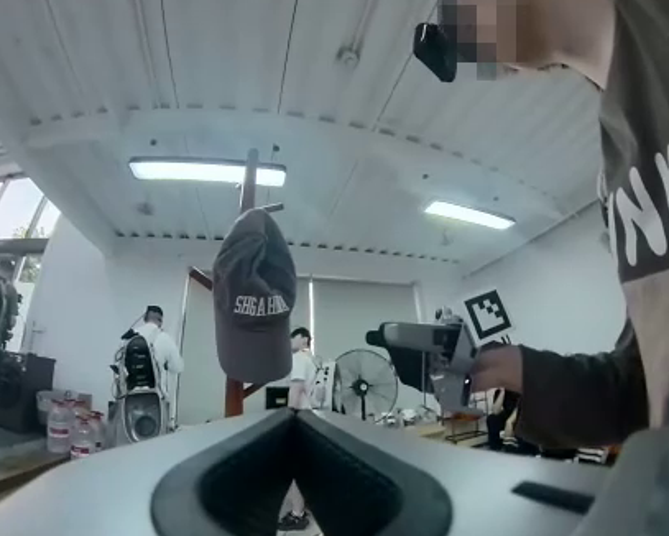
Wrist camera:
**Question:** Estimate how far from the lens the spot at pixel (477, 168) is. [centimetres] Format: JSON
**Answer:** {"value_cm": 228.8}

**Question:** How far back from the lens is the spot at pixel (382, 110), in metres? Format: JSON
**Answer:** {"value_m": 1.728}

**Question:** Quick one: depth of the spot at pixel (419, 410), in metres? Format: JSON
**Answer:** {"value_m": 3.336}

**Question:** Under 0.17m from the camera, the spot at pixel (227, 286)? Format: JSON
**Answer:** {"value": false}

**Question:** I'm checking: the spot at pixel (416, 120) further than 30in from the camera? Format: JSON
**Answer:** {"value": true}

